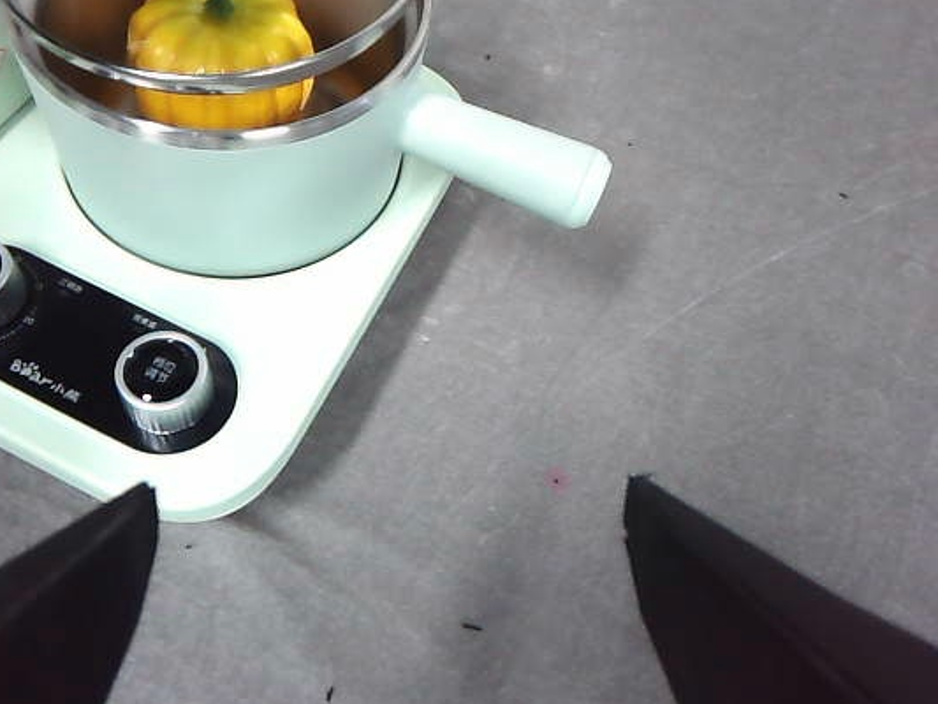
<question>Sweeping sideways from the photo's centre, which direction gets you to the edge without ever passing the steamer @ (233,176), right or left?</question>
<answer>Right</answer>
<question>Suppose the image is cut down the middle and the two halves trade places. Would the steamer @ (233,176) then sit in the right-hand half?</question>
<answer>Yes</answer>
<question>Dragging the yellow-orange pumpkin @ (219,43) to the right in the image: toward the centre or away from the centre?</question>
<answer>Toward the centre</answer>
